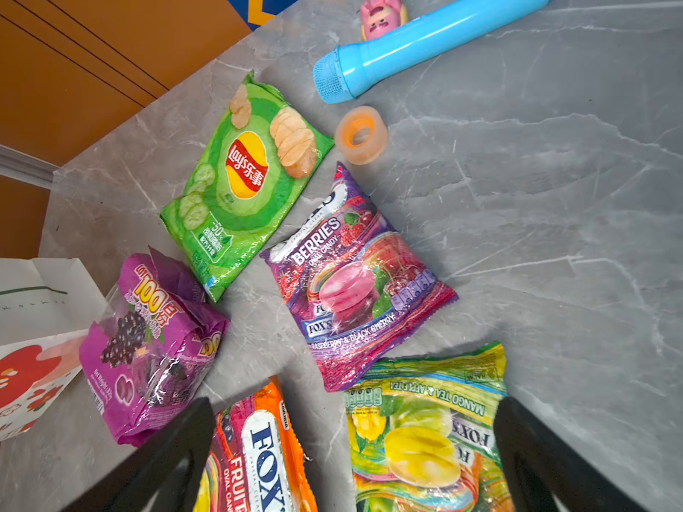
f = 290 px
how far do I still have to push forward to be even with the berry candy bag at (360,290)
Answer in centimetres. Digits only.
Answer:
13.9
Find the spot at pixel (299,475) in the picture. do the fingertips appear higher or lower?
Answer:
higher
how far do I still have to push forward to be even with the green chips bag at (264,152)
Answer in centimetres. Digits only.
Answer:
28.4
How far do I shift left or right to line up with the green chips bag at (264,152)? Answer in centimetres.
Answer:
9.8 to the left
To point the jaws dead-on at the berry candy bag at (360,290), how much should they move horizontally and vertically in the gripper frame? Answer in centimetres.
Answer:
0.9 to the right, then 5.1 down
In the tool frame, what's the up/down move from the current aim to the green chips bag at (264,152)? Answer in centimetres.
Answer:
3.0 up
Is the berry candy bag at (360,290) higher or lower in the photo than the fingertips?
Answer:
higher
